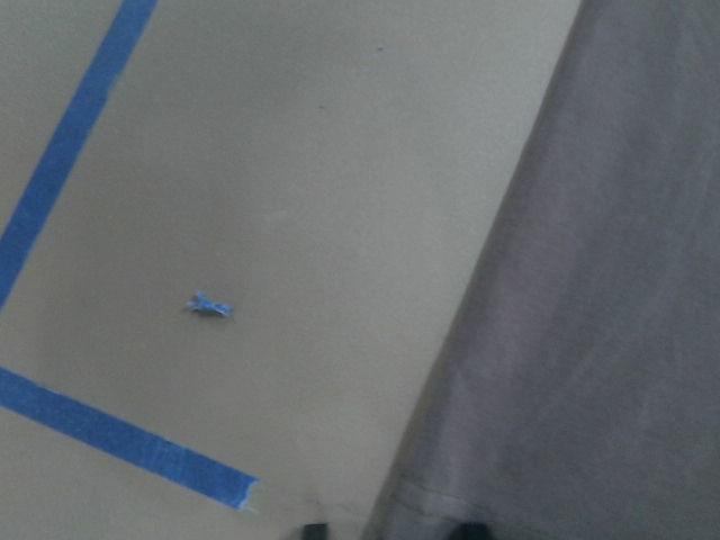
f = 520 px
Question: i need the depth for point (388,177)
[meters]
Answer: 0.165 m

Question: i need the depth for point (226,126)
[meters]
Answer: 0.166 m

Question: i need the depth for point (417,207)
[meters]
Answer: 0.164 m

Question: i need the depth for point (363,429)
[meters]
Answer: 0.157 m

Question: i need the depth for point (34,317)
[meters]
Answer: 0.158 m

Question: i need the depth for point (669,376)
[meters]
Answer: 0.160 m

